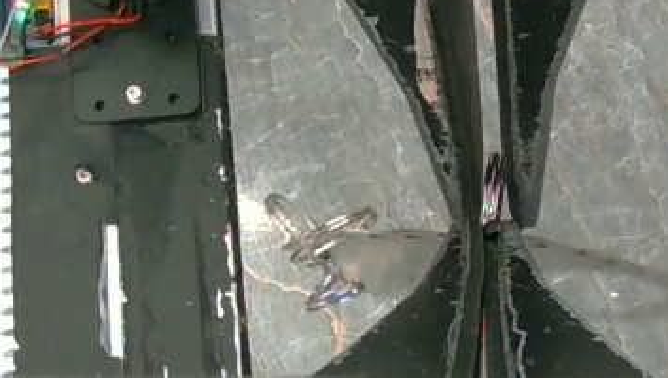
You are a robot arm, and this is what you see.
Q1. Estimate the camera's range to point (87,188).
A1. About 48.5 cm

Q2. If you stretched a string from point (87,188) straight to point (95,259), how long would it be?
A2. About 4.0 cm

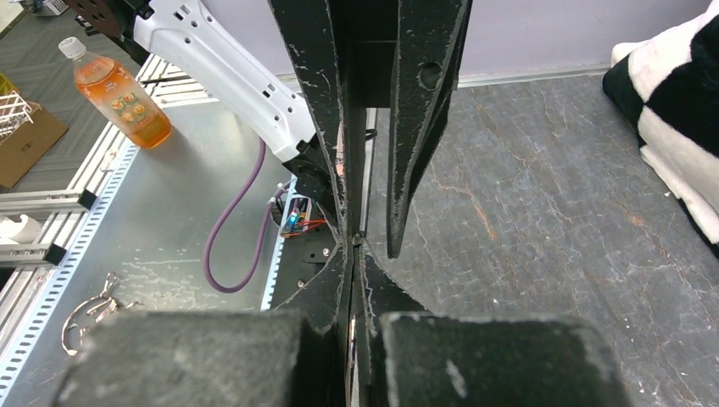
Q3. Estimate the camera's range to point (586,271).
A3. About 41.8 cm

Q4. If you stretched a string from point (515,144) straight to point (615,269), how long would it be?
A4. About 21.1 cm

